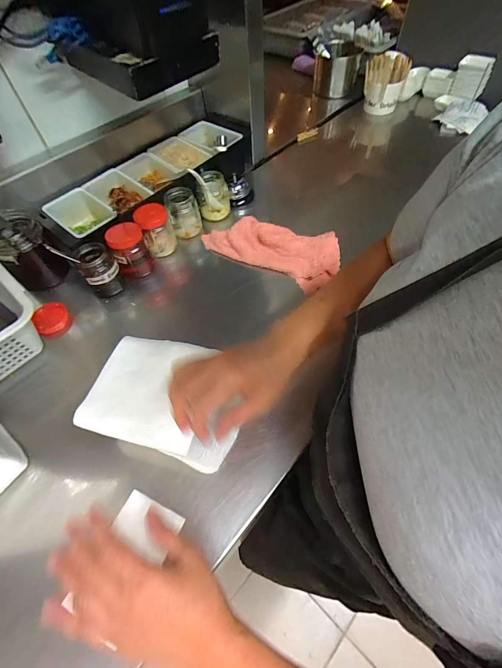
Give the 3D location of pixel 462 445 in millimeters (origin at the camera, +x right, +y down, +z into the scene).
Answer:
(120, 64, 177)

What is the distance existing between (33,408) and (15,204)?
0.387 m

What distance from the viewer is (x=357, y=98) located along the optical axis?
1001mm

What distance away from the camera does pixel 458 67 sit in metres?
0.900

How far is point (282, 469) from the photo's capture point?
16.17 inches

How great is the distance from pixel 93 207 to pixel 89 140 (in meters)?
0.136

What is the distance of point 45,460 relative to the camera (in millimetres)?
486

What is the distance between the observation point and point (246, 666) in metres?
0.230

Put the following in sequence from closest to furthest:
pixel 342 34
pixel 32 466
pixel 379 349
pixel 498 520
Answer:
pixel 498 520 < pixel 379 349 < pixel 32 466 < pixel 342 34

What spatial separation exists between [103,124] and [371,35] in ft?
2.845

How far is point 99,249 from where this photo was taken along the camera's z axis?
0.577 m

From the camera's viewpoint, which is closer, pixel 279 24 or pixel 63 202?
pixel 63 202

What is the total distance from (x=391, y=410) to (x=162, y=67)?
1.955 ft

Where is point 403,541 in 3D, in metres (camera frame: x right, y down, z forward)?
(0.093, 0.126, 0.190)

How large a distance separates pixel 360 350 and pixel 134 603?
267 millimetres

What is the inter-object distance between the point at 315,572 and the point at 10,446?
50.1cm

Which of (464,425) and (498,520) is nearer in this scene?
(498,520)

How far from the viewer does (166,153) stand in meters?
0.721

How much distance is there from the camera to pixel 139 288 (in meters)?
0.621

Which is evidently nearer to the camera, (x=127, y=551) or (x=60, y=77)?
(x=127, y=551)

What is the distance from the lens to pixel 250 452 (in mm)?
428

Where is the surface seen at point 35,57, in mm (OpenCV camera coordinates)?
(-348, -446, 503)

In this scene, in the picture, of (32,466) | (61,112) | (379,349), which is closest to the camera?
(379,349)
